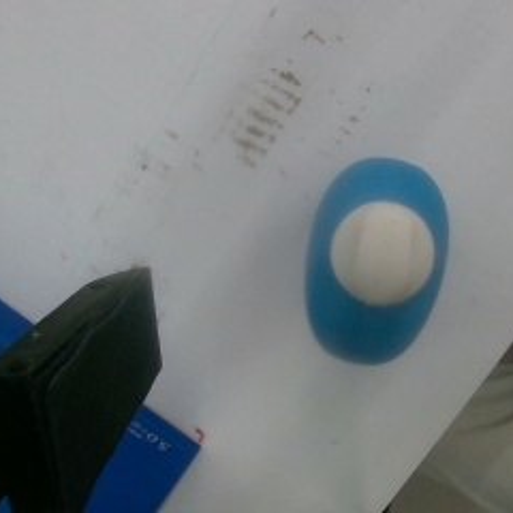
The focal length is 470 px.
With the gripper fingers opening to 2.6 inches, is the white cap seen at column 381, row 251 too wide to fit between them? (Y/N)
N
Would moving the white cap seen at column 381, row 251 left or right bring it to the horizontal centre of the image?
left
